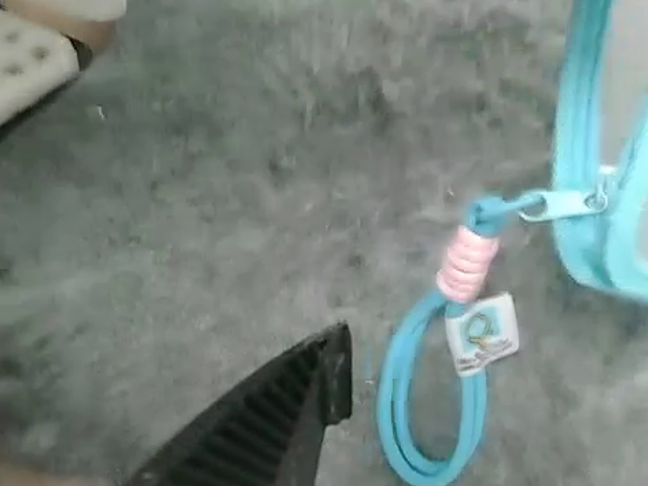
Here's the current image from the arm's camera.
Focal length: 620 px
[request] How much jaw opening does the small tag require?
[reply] 1.2 inches
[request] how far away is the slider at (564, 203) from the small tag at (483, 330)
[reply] 2.7 inches
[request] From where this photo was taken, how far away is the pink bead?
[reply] 9.2 inches
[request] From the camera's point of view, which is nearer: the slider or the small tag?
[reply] the slider
